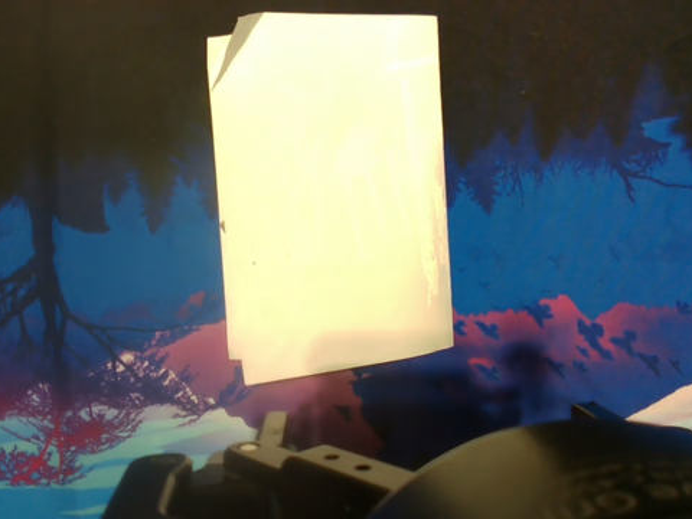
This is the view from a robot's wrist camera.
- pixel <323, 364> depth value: 38cm.
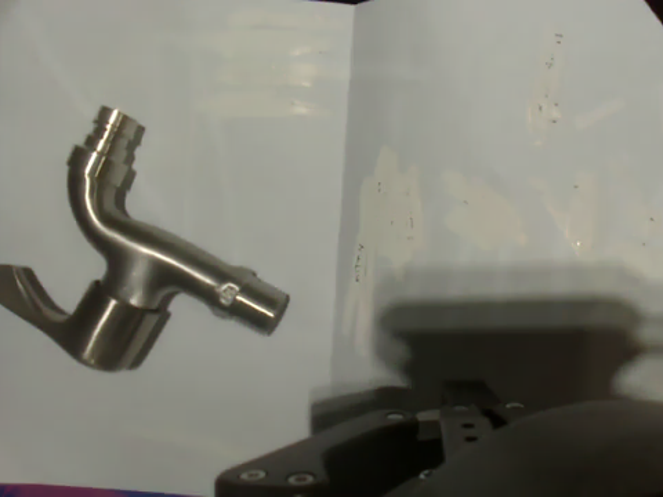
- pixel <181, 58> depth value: 27cm.
